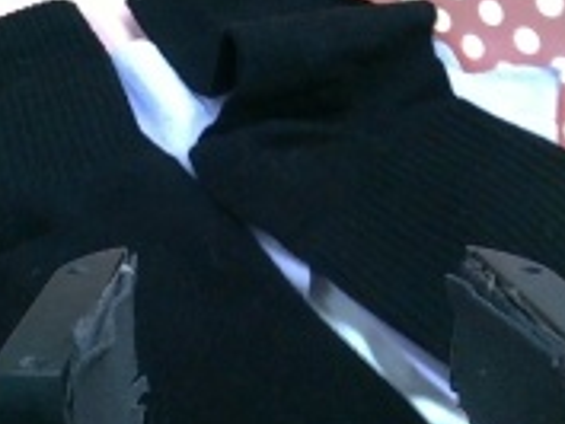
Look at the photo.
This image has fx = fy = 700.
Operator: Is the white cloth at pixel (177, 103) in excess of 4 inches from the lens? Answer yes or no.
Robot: yes
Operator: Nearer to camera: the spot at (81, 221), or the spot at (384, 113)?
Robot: the spot at (81, 221)
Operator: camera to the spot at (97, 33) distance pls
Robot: 10.3 inches
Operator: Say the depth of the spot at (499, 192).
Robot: 8.1 inches
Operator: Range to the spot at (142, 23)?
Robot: 9.9 inches
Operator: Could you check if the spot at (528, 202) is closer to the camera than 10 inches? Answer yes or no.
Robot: yes
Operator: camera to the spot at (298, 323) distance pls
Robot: 7.6 inches
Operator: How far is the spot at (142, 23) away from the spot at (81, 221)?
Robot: 3.7 inches
